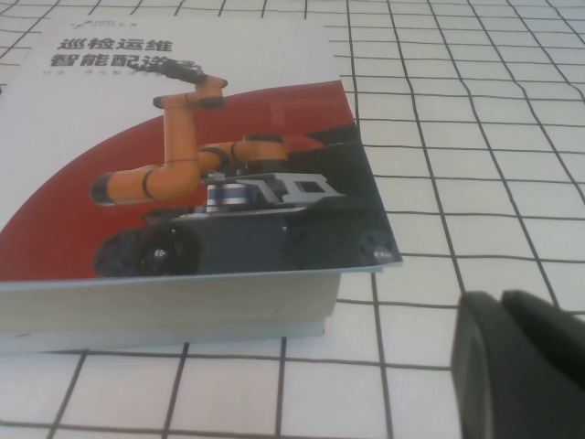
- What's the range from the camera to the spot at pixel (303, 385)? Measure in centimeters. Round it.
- 25 cm
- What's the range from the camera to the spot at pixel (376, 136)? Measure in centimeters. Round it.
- 40 cm
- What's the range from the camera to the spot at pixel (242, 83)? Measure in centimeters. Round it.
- 34 cm
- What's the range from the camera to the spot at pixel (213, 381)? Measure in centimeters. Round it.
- 25 cm
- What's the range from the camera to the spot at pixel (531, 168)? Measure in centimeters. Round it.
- 37 cm
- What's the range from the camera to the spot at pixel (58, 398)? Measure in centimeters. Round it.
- 24 cm
